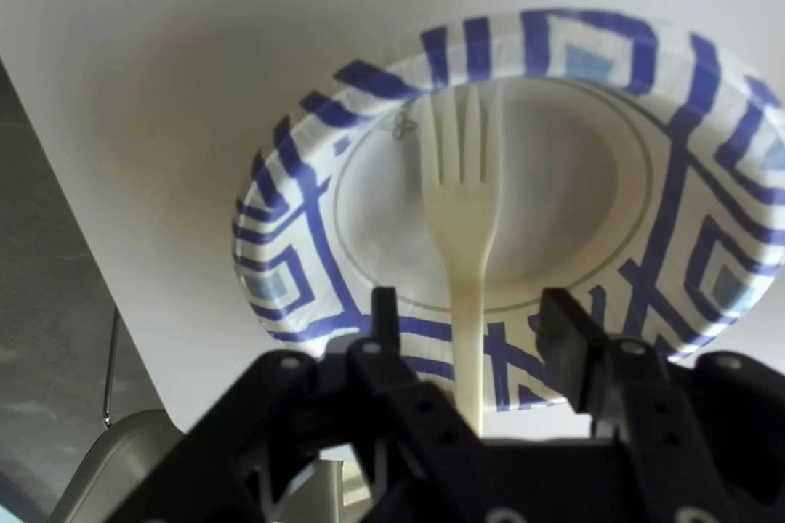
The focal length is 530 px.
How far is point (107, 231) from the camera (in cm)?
20.0
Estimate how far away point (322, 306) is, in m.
0.180
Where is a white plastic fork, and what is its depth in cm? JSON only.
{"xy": [461, 176], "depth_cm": 16.2}
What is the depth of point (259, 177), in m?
0.124
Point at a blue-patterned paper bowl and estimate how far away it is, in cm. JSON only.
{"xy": [677, 258], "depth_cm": 16.3}
